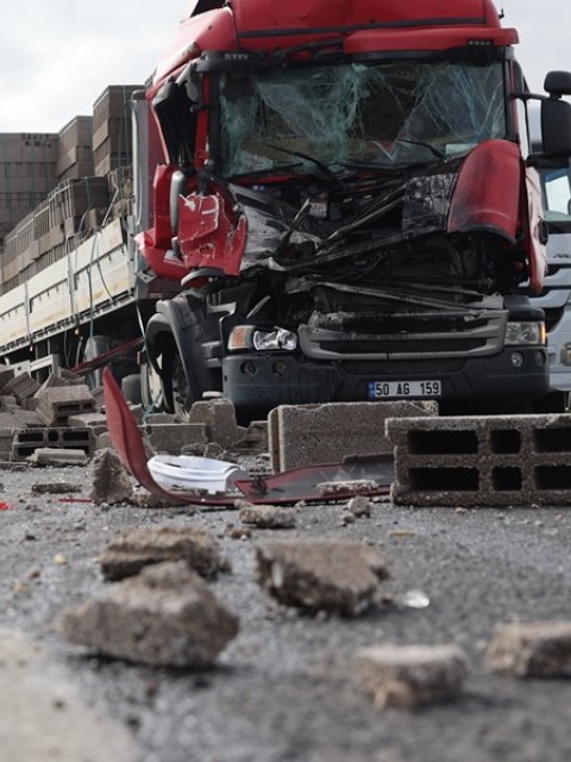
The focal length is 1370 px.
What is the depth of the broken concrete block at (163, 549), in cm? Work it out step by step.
Edges: (97, 564), (227, 561)
Actual span: about 29.7 cm
Span in the image = sqrt((227 - 97)^2 + (564 - 561)^2) = 130 px
Distance from the camera = focal length * actual span / span in the image = 1370 * 29.7 / 130 = 313.0 cm
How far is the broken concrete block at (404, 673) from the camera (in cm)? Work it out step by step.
Edges: (354, 676), (467, 676)
Actual span: about 16.9 cm
Span in the image = 467 - 354 = 113 px
Distance from the camera = focal length * actual span / span in the image = 1370 * 16.9 / 113 = 204.9 cm
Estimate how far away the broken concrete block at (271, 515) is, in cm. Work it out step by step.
Edges: (238, 516), (297, 518)
Actual span: about 18.2 cm
Span in the image = sqrt((297 - 238)^2 + (518 - 516)^2) = 59 px
Distance from the camera = focal length * actual span / span in the image = 1370 * 18.2 / 59 = 422.6 cm
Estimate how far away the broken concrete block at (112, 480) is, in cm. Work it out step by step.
Edges: (109, 447), (109, 505)
Actual span: about 21.9 cm
Span in the image = 505 - 447 = 58 px
Distance from the camera = focal length * actual span / span in the image = 1370 * 21.9 / 58 = 517.3 cm
